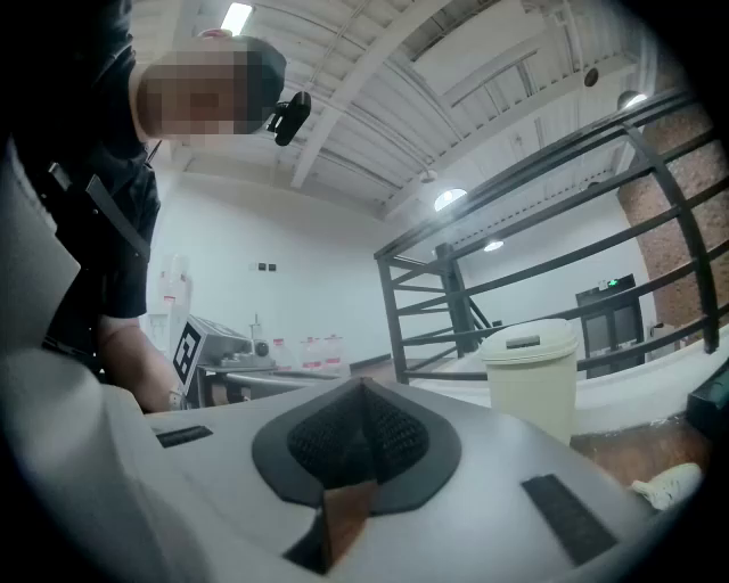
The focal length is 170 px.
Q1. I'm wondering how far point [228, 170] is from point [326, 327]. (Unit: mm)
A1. 3173 mm

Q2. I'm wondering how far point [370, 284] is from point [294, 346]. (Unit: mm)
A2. 1700 mm

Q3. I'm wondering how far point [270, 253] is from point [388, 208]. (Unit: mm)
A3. 2841 mm

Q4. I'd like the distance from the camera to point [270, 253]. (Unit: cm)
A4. 228.3 cm

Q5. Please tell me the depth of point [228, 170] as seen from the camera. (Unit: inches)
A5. 84.2 in

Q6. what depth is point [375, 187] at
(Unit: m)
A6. 3.433 m

